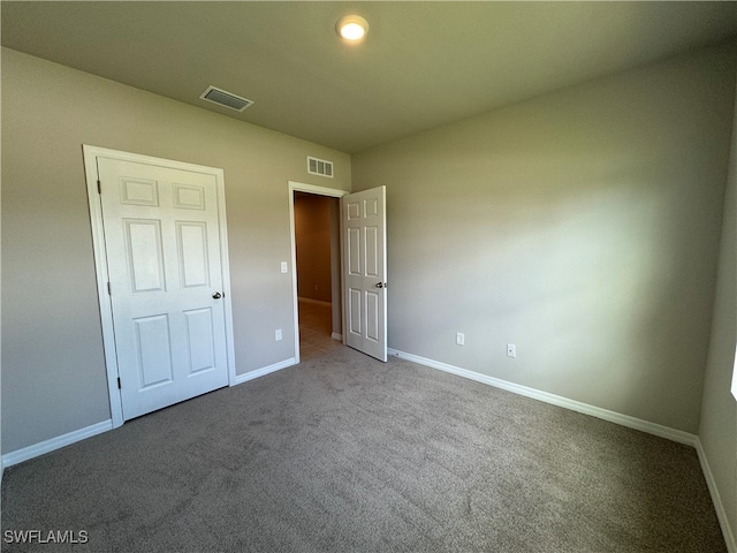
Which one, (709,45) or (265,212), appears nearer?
(709,45)

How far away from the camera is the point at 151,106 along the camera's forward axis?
2.26m

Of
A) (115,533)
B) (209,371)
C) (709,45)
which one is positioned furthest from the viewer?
(209,371)

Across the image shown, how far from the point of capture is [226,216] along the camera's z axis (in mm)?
2713

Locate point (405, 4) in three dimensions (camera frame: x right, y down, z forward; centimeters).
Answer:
(19, -135, 143)

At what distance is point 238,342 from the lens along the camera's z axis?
9.48 feet

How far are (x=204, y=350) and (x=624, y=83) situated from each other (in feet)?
12.9

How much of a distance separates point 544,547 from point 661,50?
2.87 meters

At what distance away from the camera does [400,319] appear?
138 inches

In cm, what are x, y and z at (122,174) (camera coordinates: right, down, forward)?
(-183, -76, 214)

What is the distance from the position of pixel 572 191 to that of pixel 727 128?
801 millimetres

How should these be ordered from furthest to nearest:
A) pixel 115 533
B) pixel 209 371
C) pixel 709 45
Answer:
pixel 209 371, pixel 709 45, pixel 115 533

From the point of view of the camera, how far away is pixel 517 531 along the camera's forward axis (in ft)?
4.52

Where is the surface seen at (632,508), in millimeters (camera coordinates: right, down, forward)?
(1368, 1201, 1491)

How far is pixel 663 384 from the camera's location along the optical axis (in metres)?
2.02

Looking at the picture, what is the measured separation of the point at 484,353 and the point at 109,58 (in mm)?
3648

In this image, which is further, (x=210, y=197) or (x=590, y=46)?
(x=210, y=197)

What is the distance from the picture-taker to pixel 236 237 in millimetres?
2809

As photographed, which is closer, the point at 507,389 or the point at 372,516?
the point at 372,516

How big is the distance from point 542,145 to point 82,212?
350cm

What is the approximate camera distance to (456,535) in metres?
1.36

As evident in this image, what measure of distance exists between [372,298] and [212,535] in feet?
7.95

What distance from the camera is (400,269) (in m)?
3.43
